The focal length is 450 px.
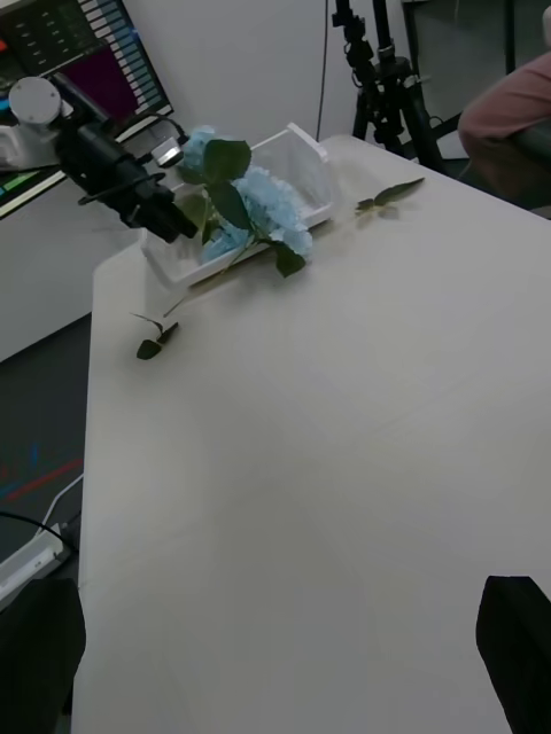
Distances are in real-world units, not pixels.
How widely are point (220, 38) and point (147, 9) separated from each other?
13.17 inches

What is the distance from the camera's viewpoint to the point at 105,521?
1.790 feet

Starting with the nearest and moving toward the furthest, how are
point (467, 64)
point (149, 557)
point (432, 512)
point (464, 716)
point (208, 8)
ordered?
point (464, 716) < point (432, 512) < point (149, 557) < point (208, 8) < point (467, 64)

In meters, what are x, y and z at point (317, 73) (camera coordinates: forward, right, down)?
(2.288, 0.245, -1.512)

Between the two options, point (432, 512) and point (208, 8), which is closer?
point (432, 512)

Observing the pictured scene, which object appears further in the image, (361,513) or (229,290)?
(229,290)

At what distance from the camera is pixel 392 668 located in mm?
332

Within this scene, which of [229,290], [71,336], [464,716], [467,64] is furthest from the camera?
[71,336]

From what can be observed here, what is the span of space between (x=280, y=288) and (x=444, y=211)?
0.946 ft

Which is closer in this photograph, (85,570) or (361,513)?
(361,513)

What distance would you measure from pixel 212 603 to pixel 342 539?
136 mm

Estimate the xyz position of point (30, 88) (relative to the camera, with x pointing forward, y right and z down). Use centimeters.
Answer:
(60.0, -32.2, -37.7)

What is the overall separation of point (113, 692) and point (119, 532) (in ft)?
0.531

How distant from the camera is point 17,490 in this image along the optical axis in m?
1.902

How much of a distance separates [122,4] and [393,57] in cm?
136.6

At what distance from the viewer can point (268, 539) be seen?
0.444 metres

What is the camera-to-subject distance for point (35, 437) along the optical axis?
2.120m

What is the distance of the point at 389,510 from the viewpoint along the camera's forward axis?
16.35 inches

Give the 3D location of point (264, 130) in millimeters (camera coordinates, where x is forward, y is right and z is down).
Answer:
(2365, -26, -1260)

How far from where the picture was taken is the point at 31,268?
2426mm

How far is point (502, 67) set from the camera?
2.090 m

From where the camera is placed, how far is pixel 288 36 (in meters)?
2.152

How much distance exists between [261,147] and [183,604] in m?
0.871
